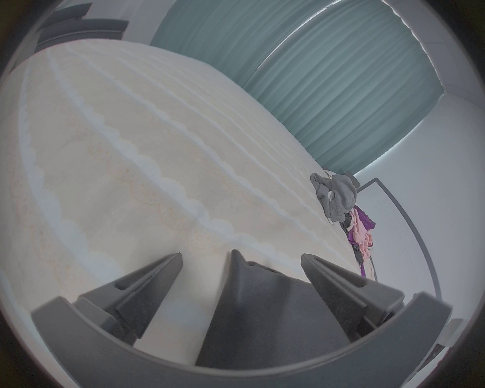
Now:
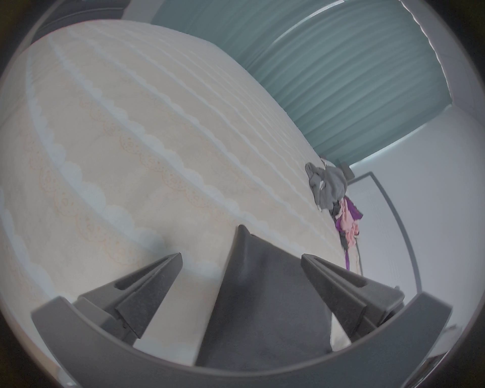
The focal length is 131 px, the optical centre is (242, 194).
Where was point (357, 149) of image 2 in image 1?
[359, 157]
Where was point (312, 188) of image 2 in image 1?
[320, 200]
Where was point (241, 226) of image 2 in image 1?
[234, 252]
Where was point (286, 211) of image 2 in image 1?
[295, 228]
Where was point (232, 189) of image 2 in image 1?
[225, 204]
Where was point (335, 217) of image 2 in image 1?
[346, 229]
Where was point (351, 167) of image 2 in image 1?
[355, 175]
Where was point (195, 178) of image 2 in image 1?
[173, 189]
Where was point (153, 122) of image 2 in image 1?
[131, 127]
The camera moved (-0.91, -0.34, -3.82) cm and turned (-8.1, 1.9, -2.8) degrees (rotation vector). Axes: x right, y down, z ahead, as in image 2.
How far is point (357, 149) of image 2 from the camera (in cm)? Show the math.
In image 1: (359, 157)
Lens distortion: too large to triangulate
Estimated depth ≈ 126.6 cm
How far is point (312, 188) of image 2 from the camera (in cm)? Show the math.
In image 1: (320, 200)
Lens distortion: too large to triangulate
Estimated depth ≈ 43.5 cm
